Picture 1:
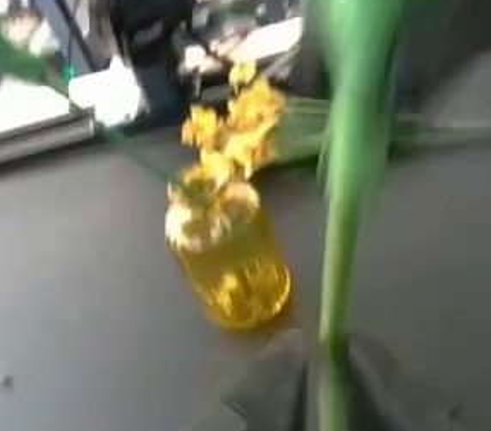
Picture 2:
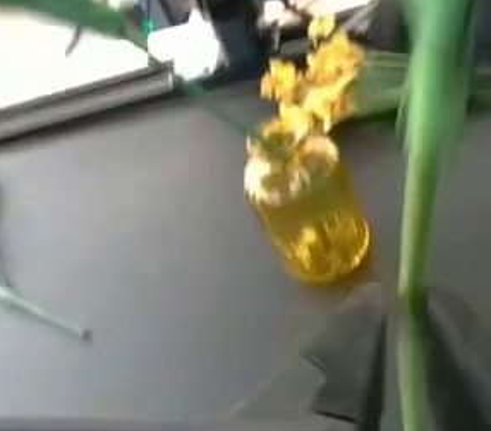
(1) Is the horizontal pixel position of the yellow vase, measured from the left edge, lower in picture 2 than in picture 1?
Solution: No
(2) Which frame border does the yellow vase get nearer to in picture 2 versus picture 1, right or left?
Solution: Right
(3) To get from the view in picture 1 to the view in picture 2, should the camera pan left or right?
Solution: Left
